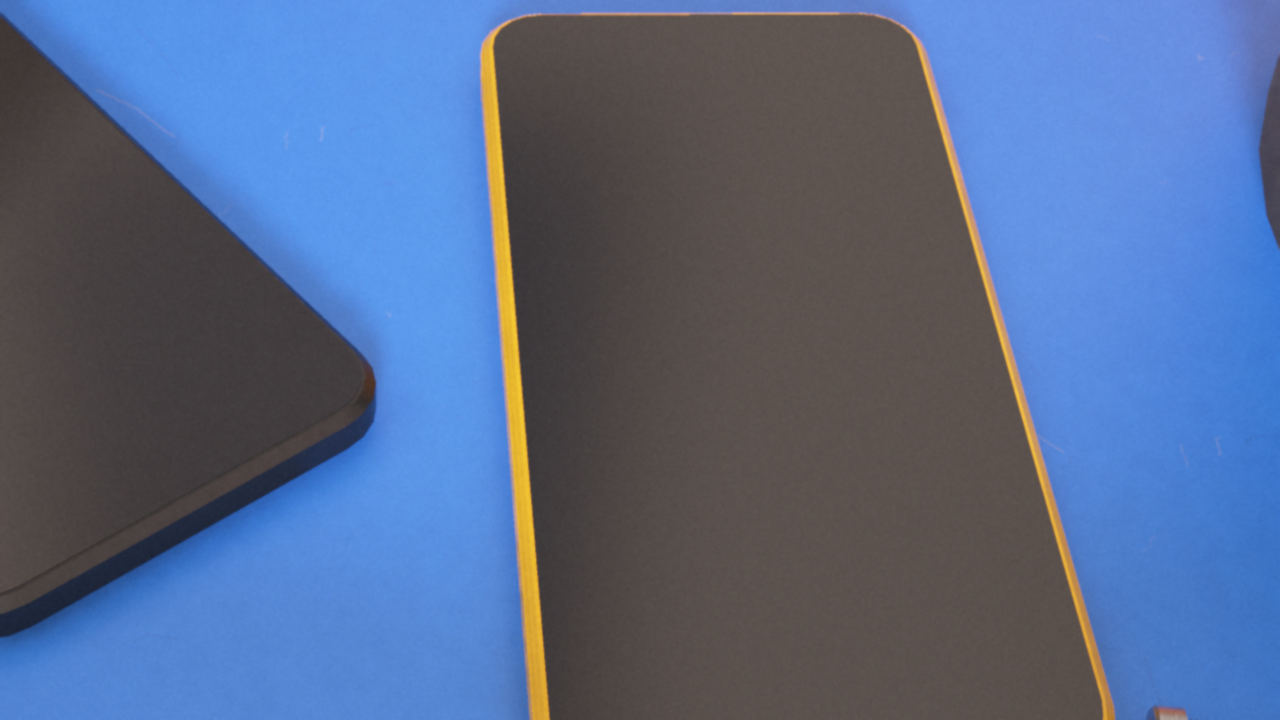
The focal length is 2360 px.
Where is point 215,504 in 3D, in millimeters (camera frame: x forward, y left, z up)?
(329, 59, -20)

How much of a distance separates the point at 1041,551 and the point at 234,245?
0.426ft

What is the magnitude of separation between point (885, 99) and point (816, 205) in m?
0.030

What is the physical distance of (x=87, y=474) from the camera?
0.327 m

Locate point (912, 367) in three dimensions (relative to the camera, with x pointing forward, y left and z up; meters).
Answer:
(0.353, -0.041, -0.001)

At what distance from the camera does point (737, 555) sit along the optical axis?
1.066 feet

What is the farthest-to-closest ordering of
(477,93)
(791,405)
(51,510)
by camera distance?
(477,93) > (791,405) > (51,510)

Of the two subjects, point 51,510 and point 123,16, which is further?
point 123,16

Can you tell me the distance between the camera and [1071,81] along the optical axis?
417 millimetres

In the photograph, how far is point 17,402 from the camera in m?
0.335

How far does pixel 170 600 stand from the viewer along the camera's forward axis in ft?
1.060

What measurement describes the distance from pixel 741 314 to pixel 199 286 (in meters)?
0.082

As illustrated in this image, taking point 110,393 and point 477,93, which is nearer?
point 110,393

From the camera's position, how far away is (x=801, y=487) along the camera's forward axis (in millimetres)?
335

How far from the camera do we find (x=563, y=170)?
37.8 cm

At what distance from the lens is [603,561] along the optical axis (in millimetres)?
323

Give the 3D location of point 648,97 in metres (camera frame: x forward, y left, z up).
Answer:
(0.393, -0.001, 0.044)

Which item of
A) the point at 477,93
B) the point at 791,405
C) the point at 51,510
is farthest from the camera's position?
the point at 477,93

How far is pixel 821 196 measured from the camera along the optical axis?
14.89 inches

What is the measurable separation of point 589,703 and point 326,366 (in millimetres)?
70

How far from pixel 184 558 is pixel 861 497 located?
95 millimetres

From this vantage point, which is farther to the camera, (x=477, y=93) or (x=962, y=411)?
(x=477, y=93)

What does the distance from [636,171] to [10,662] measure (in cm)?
12.7
